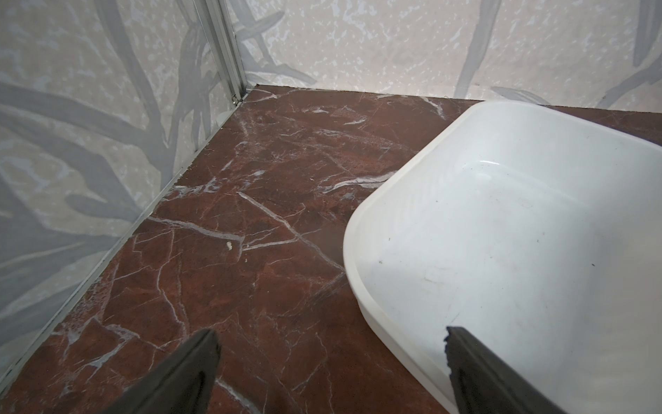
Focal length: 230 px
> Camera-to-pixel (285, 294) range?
7.3 in
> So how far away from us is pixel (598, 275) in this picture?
7.2 in
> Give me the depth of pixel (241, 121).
13.3 in
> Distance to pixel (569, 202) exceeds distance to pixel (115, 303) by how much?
1.6 in
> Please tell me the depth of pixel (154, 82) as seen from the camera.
11.8 in
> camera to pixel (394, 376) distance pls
5.9 in
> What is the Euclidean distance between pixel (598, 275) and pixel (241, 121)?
15.9 in
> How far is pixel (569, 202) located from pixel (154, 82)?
19.0 in
